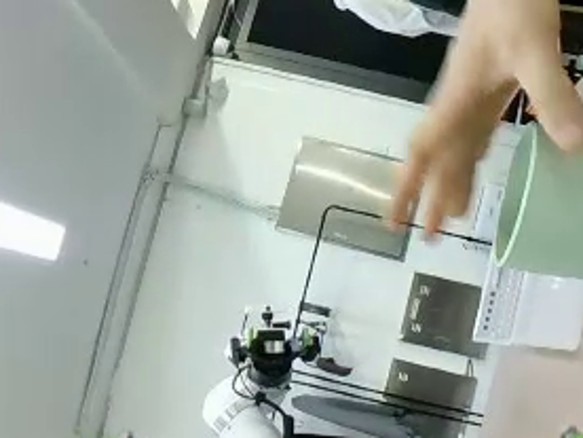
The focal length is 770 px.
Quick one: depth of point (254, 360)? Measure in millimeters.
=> 1274 mm
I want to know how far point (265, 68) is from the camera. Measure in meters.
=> 4.394 m
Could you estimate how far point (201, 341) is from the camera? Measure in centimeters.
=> 416.7 cm
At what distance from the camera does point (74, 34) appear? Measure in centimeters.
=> 295.8 cm
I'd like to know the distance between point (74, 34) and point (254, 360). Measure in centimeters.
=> 210.5 cm
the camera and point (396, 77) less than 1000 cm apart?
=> yes
